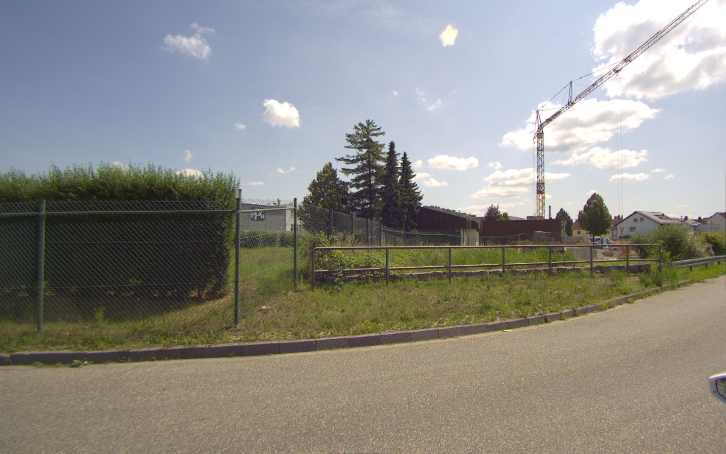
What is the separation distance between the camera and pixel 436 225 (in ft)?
172

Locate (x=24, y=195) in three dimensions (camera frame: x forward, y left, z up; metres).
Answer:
(7.26, 6.66, 0.65)

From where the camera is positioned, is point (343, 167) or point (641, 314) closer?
point (641, 314)

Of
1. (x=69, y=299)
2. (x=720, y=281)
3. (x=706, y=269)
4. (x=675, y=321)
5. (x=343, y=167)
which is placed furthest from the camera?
(x=343, y=167)

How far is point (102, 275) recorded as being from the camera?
772 cm

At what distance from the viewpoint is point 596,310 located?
7.91 m

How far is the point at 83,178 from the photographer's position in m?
7.31

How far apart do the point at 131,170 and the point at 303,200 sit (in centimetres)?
4657

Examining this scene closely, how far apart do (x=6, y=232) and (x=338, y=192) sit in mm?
45688

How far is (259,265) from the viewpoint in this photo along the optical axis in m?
10.5

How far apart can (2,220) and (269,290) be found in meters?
5.38

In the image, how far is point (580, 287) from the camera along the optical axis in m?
9.89

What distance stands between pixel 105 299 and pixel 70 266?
1.02 m

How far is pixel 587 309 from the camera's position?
8040 millimetres

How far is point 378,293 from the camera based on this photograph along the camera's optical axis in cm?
825

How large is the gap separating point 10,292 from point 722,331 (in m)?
13.6

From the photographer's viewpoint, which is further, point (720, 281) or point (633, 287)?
point (720, 281)

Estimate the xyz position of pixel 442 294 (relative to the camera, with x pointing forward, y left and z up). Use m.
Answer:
(8.46, -1.75, -1.42)

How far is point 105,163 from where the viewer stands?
7.36 m

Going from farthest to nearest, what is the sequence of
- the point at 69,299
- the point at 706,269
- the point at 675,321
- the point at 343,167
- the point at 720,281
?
the point at 343,167 > the point at 706,269 > the point at 720,281 > the point at 69,299 > the point at 675,321

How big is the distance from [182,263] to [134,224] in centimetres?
118

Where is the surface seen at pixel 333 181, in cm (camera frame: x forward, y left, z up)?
(5383, 464, 669)

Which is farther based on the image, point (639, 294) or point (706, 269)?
point (706, 269)
